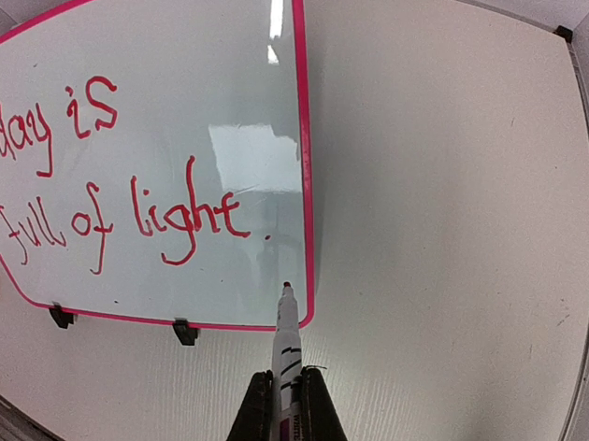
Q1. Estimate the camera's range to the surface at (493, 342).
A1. Roughly 27.6 centimeters.

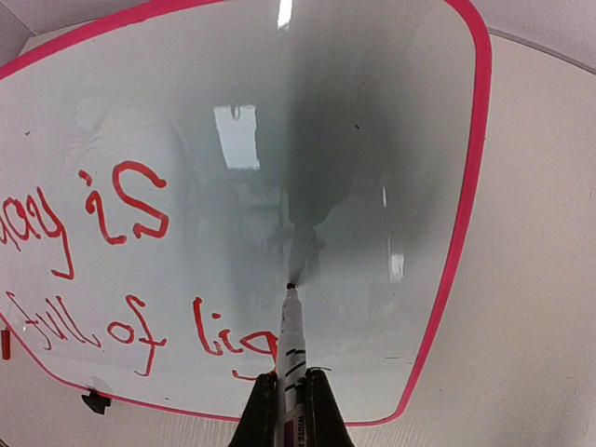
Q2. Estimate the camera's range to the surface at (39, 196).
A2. Roughly 12.9 centimeters.

